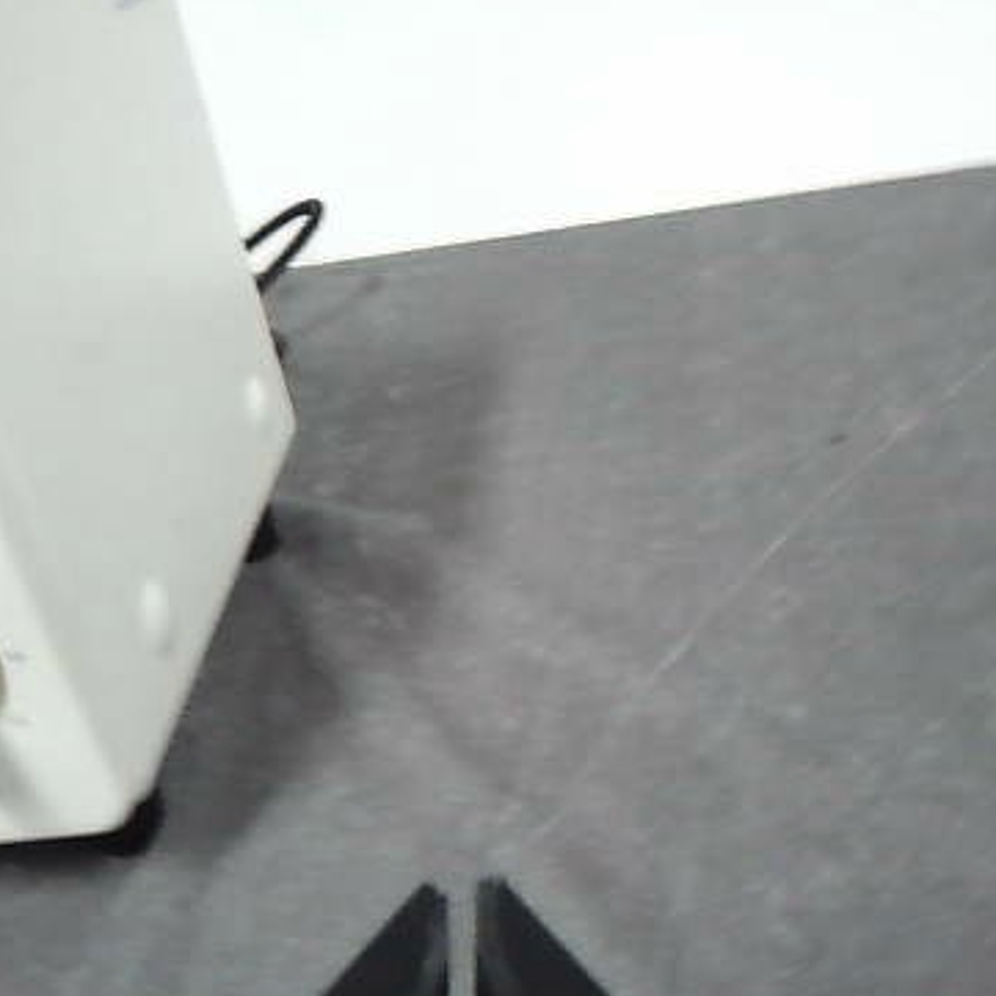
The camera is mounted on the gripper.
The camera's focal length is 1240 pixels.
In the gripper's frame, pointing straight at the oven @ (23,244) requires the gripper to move up.
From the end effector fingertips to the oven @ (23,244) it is 19.4 centimeters.
